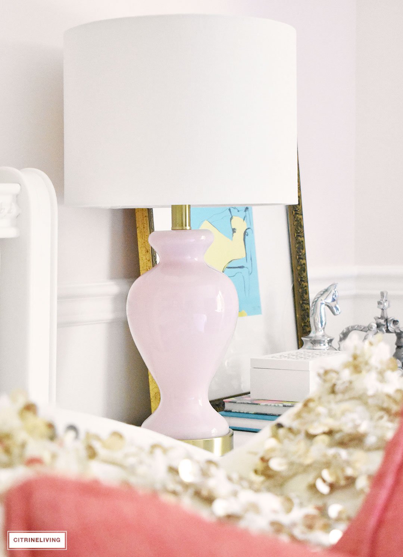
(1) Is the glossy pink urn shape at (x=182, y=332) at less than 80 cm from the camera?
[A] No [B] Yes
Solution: [A] No
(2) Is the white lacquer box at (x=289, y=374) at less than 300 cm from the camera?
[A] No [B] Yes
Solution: [B] Yes
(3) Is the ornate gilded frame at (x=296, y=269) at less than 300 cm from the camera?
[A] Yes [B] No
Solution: [A] Yes
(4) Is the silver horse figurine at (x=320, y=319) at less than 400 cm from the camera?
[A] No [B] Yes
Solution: [B] Yes
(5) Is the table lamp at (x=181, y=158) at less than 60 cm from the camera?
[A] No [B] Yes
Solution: [A] No
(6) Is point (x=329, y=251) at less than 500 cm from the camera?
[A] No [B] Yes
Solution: [B] Yes
